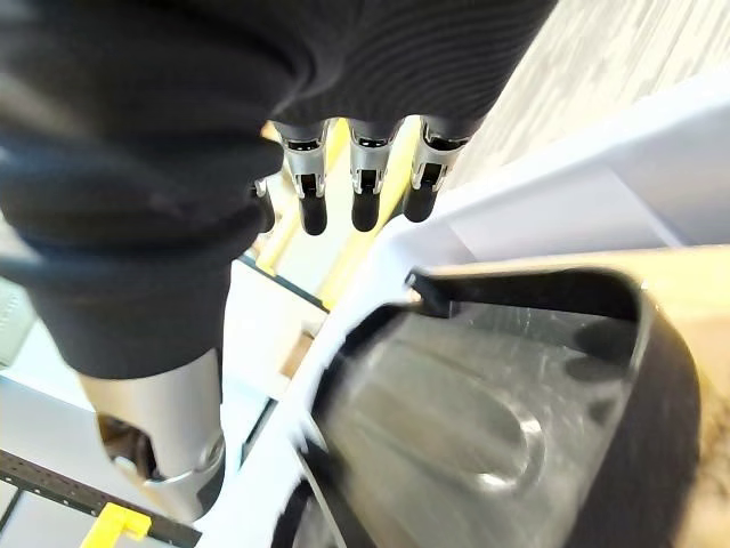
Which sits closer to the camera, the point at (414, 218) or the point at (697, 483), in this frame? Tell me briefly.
The point at (697, 483) is nearer.
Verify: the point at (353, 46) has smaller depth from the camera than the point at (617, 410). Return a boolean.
true
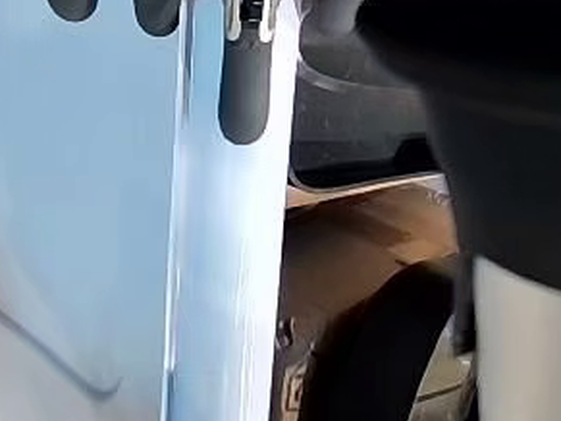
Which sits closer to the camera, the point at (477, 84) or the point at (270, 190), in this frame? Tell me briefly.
The point at (477, 84) is nearer.
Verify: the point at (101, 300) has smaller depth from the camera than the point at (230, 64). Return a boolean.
false
